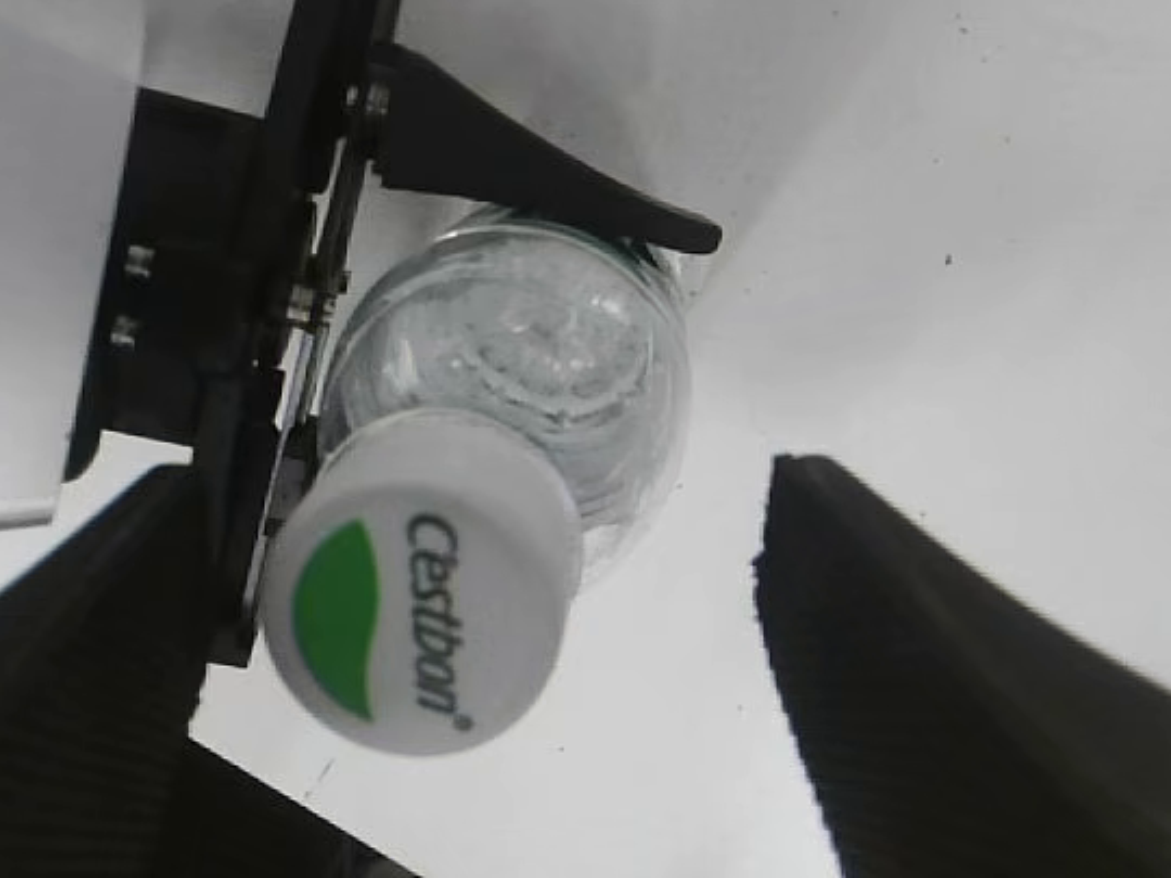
Range to the green label? Use centimetres. Leave out the unit. 10.5
How much jaw opening does the bottle require? Use centimetres. Leave out the unit. 5.3
The white cap — how wide is it in reality? Use centimetres. Leave out the unit. 2.9
What is the longest dimension of the green label? Use centimetres. Leave out the unit. 1.8
depth from camera for the white cap
Use centimetres. Leave out the unit. 10.3
